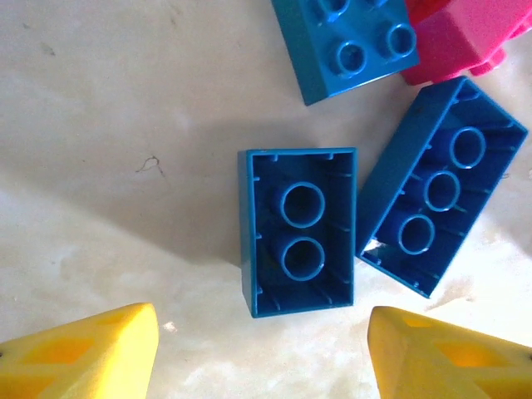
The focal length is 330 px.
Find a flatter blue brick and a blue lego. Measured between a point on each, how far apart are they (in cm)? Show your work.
Flatter blue brick: at (344, 43), depth ≈ 8.8 cm
Blue lego: at (298, 193), depth ≈ 10.1 cm
Offset in the image plane ≈ 4.1 cm
Depth offset = 10.1 - 8.8 = 1.3 cm
Distance = √(offset in the image plane² + depth offset²) = √(4.1² + 1.3²) = 4.3 cm
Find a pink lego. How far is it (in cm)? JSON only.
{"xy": [462, 33], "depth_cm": 8.7}
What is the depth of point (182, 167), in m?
0.11
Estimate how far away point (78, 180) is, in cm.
10.0
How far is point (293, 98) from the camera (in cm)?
11.0
